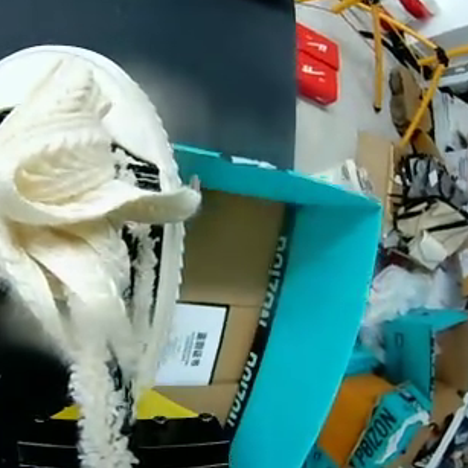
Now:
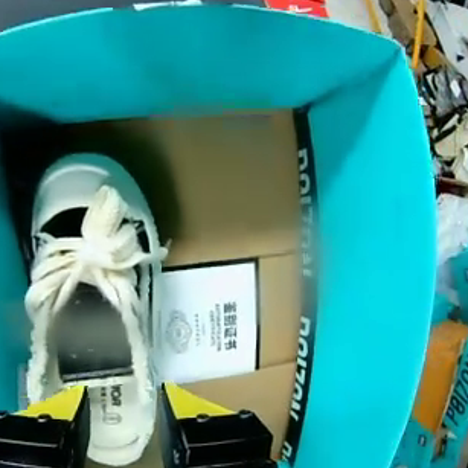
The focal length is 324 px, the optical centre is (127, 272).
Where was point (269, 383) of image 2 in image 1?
[216, 395]
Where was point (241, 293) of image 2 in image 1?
[212, 327]
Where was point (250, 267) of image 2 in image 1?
[223, 311]
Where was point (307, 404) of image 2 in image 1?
[242, 416]
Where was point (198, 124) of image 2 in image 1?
[216, 199]
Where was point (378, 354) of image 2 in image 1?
[301, 391]
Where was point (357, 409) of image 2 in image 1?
[280, 425]
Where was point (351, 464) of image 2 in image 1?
[270, 464]
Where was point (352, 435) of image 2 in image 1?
[274, 443]
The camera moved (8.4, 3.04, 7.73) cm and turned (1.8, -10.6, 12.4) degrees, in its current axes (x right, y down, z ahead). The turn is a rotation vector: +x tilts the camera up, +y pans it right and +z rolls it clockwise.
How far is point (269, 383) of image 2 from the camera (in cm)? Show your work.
In image 1: (216, 395)
Lens distortion: too large to triangulate
Estimated depth ≈ 29.8 cm
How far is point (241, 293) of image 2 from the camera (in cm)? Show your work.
In image 1: (212, 327)
Lens distortion: too large to triangulate
Estimated depth ≈ 28.8 cm
